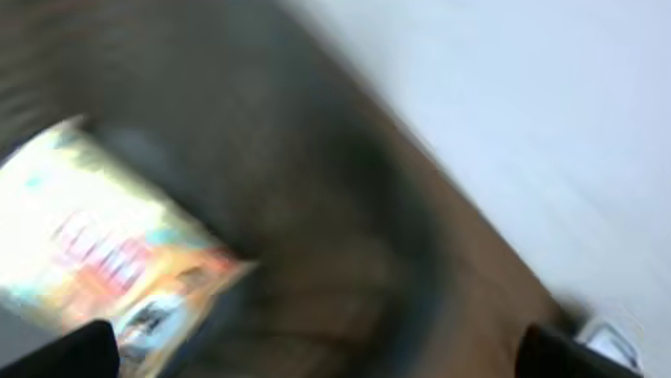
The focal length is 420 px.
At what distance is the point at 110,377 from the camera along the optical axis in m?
0.090

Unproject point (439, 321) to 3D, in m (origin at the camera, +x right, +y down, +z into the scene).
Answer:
(0.127, 0.163, 0.522)

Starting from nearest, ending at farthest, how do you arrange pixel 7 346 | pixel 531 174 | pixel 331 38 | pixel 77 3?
pixel 7 346, pixel 77 3, pixel 531 174, pixel 331 38

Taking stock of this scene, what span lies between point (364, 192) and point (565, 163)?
0.231m

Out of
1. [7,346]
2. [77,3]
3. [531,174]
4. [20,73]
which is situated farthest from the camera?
[531,174]

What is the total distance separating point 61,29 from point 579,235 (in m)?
0.636

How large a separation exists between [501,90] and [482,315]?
0.928ft

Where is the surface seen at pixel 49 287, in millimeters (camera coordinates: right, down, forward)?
(-226, 78, 318)

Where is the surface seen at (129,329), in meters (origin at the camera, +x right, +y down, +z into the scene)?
(-0.158, 0.107, 0.312)

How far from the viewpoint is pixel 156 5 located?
48.2 centimetres

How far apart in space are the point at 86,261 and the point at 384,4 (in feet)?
1.421

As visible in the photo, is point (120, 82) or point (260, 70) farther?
point (260, 70)

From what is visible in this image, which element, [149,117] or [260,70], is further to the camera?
[260,70]

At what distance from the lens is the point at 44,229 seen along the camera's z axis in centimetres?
32.4

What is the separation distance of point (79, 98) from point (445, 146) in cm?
44.5

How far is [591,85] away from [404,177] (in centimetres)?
23.0

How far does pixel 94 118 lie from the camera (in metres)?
0.414

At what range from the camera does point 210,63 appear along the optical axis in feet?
1.614

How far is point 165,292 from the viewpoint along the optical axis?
0.320 metres

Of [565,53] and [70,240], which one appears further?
[565,53]

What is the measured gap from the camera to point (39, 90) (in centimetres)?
39.9

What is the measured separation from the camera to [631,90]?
407 mm

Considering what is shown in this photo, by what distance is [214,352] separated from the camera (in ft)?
1.313
